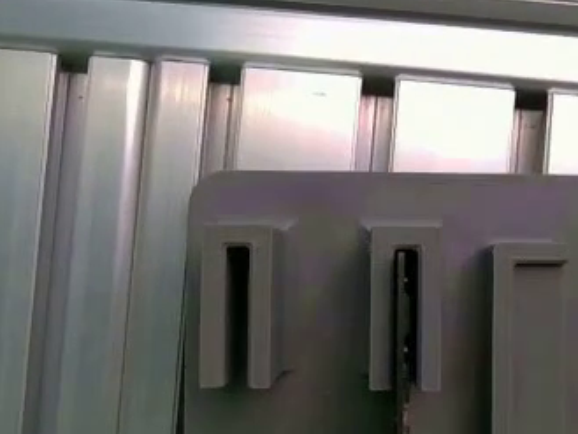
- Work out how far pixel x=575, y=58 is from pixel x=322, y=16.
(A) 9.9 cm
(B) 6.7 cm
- (B)
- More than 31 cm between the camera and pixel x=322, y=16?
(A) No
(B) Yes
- (A)
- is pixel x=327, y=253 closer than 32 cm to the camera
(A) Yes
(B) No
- (A)
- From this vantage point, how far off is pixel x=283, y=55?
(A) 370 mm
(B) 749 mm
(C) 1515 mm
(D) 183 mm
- (D)
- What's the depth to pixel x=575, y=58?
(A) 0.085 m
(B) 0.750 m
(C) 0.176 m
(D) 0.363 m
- (C)
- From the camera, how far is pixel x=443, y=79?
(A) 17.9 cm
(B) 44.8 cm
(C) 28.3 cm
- (A)
